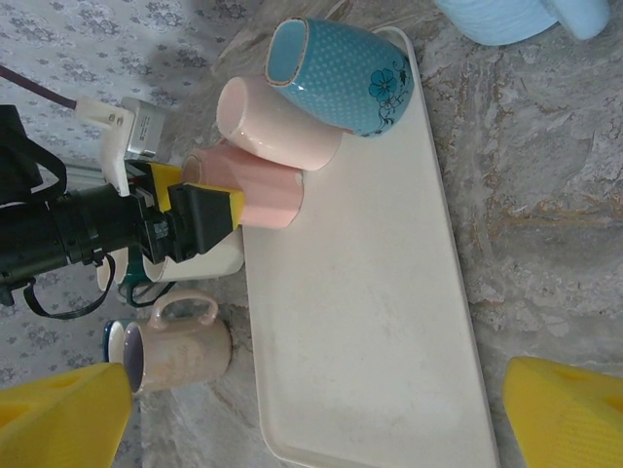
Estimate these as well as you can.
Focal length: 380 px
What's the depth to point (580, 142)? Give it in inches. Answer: 9.0 in
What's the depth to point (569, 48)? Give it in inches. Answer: 9.3 in
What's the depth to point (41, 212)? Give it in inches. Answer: 10.7 in
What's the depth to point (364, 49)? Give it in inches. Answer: 11.1 in
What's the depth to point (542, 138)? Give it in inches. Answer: 9.6 in
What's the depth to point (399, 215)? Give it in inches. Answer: 12.6 in
